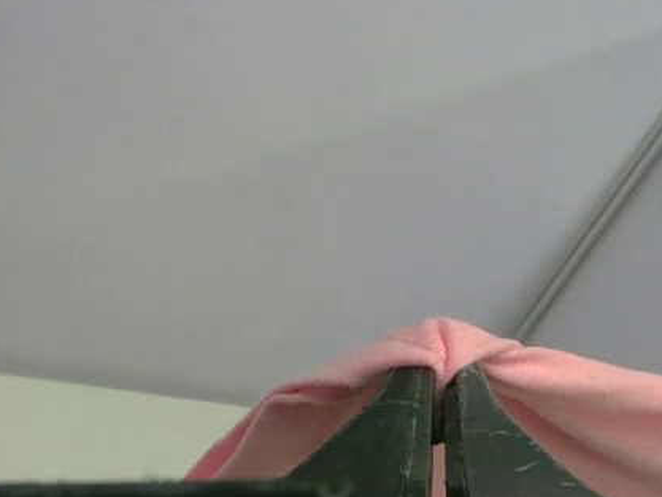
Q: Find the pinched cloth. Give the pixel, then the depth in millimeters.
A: (438, 343), 135 millimetres
